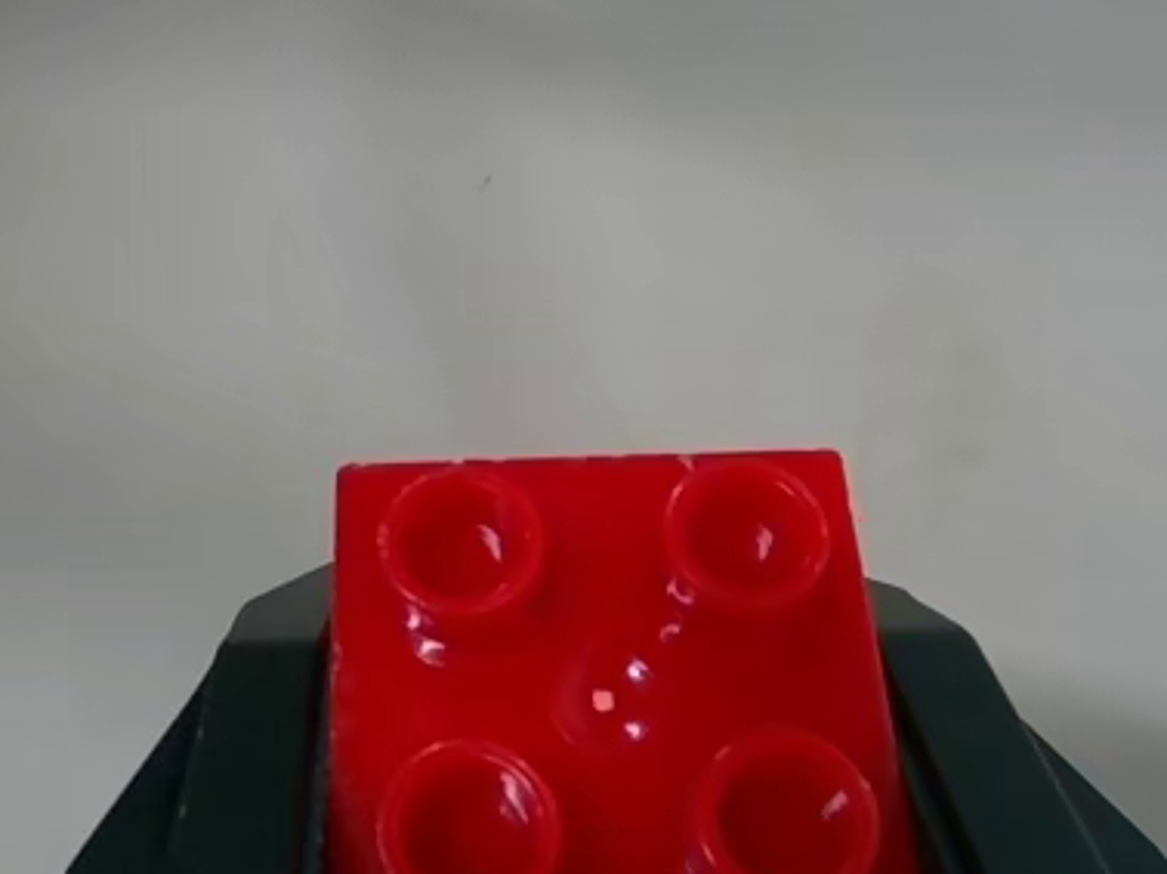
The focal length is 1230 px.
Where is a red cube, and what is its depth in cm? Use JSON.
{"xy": [625, 727], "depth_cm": 6.8}
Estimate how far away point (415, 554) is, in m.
0.071
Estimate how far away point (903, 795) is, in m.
0.067
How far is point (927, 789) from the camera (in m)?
0.067
